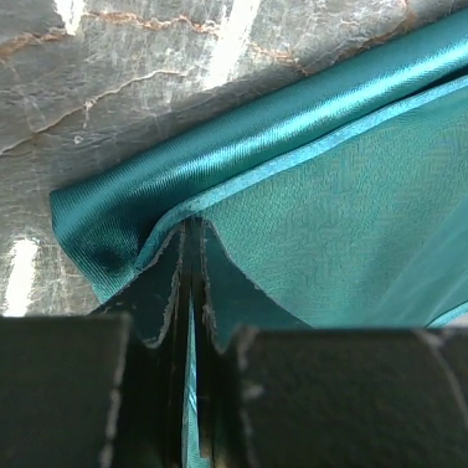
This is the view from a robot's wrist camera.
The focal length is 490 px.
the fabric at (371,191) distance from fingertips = 8 cm.
